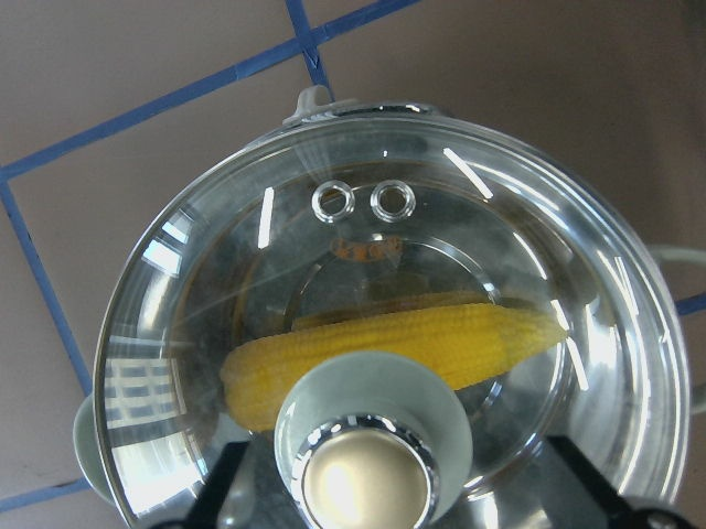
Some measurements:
the cream knob at x=359, y=485 distance from fingertips:
1.7 cm.
